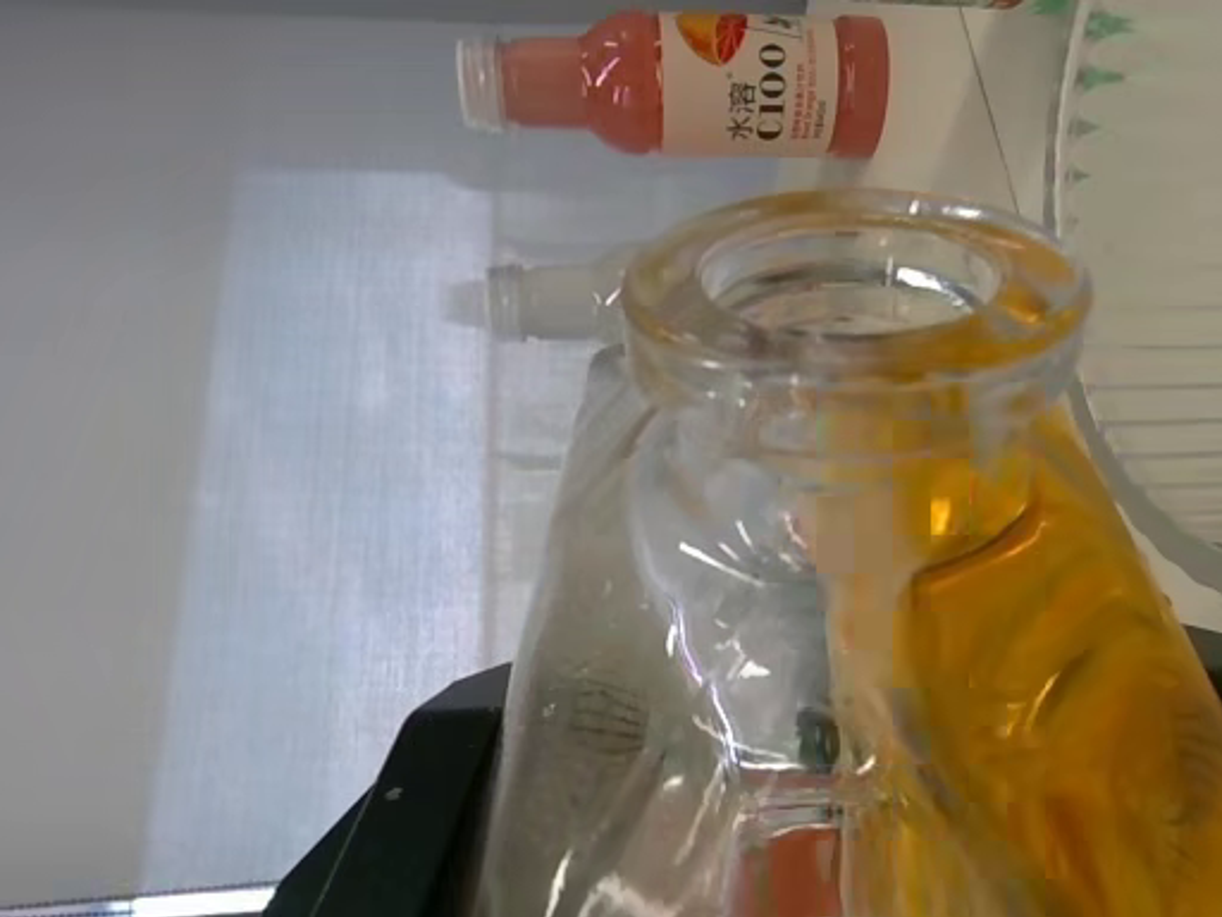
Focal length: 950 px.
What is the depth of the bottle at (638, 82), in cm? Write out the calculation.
Physical size ~ 20.4 cm
Edges: (458, 79), (888, 87)
Size in the image = sqrt((888 - 458)**2 + (87 - 79)**2) = 430 px
Distance = focal length * physical size / size in the image = 950 * 20.4 / 430 = 45.1 cm
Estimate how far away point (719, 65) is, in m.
0.433
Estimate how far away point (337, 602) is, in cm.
76.1
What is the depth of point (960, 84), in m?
0.351
